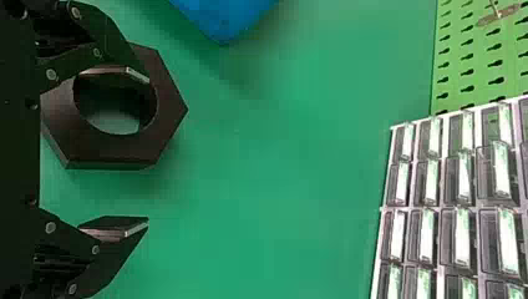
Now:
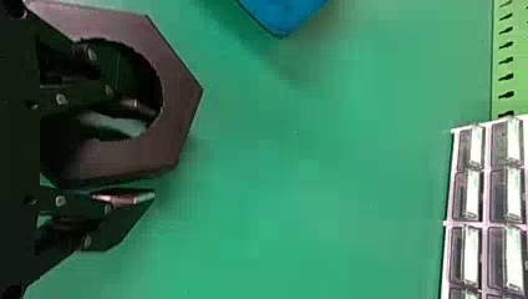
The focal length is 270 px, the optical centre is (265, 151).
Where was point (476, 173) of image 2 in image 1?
[406, 165]
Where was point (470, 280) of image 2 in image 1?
[395, 256]
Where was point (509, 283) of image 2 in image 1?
[422, 255]
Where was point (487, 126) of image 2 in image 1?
[418, 123]
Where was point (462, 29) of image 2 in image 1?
[405, 36]
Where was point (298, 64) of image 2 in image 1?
[240, 68]
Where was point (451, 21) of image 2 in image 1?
[394, 29]
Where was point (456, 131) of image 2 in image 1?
[394, 128]
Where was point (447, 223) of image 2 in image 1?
[383, 209]
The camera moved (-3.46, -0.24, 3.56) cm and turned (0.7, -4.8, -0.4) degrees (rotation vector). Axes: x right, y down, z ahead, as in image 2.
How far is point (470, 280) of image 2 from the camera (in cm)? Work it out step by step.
Match in image 1: (395, 256)
Lens distortion: small
Without the rotation = (395, 256) rotated by (-0.7, 4.8, 0.4) degrees = (424, 266)
Disparity in x = 424 - 470 = -46 px
Pixels from centre = 424 - 265 = 159 px
Depth = (focal length * move right - pixels from centre * move ahead) / disparity = (270 * (-3.46) - 159 * 3.56) / (-46) = (-934.2 - 566.04) / (-46) = -1500.24 / (-46) = 32.6 cm
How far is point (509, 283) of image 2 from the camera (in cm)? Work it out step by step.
Match in image 1: (422, 255)
Lens distortion: small
Without the rotation = (422, 255) rotated by (-0.7, 4.8, 0.4) degrees = (454, 266)
Disparity in x = 454 - 509 = -55 px
Pixels from centre = 454 - 265 = 189 px
Depth = (focal length * move right - pixels from centre * move ahead) / disparity = (270 * (-3.46) - 189 * 3.56) / (-55) = (-934.2 - 672.84) / (-55) = -1607.04 / (-55) = 29.2 cm
